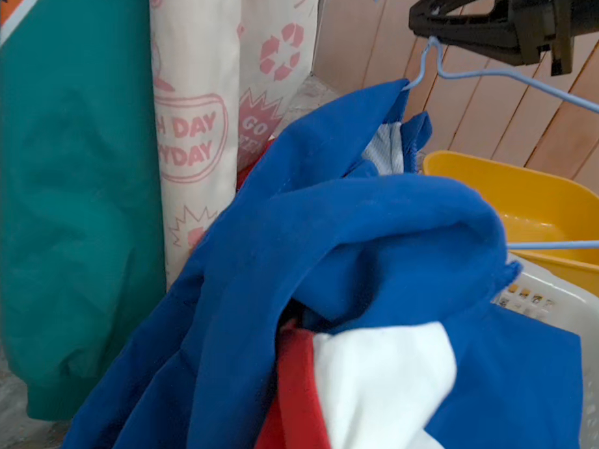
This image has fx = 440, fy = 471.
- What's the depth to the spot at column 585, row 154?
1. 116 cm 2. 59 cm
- 2
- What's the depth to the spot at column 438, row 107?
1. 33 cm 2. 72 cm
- 2
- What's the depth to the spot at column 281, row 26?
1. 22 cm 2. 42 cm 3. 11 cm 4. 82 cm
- 1
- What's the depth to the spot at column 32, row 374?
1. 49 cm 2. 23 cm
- 2
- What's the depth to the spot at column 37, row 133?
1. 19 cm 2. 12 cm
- 1
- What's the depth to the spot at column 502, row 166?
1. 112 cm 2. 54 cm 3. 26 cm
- 2
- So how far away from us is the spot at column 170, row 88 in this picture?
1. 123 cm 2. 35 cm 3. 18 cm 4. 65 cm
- 3
